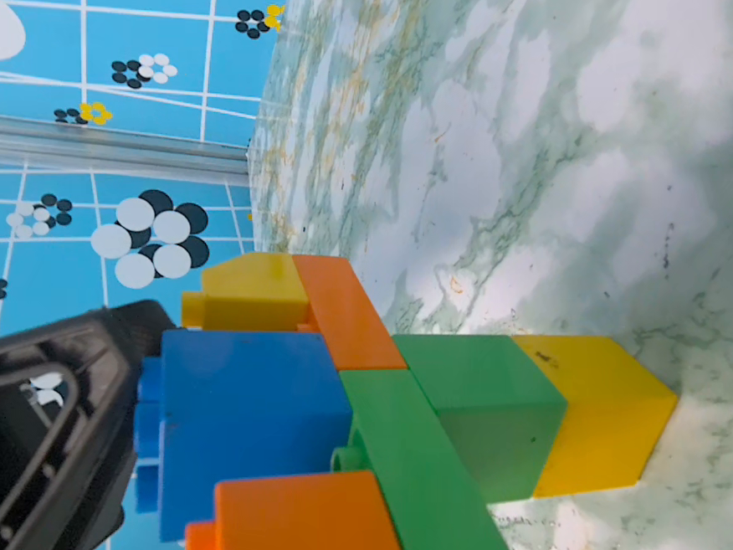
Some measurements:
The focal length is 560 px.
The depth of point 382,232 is 13.5 inches.
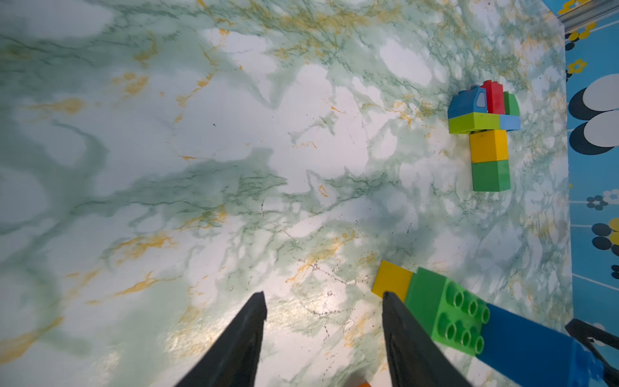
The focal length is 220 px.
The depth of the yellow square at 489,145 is 11.4 inches.
